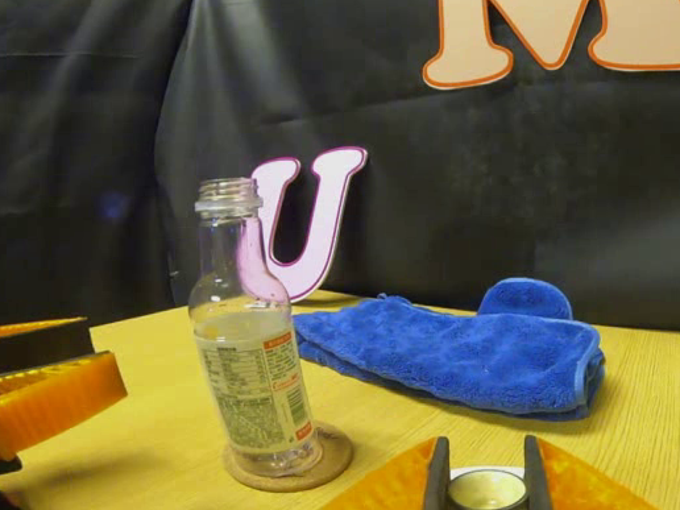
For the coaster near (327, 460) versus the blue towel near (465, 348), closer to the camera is the coaster.
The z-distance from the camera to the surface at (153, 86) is 36.0 in.
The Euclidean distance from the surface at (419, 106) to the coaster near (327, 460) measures 20.1 in.
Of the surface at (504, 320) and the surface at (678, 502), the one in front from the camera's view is the surface at (678, 502).
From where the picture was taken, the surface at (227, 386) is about 9.2 in away.
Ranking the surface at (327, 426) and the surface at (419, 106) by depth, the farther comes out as the surface at (419, 106).
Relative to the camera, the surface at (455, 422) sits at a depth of 11.7 in.
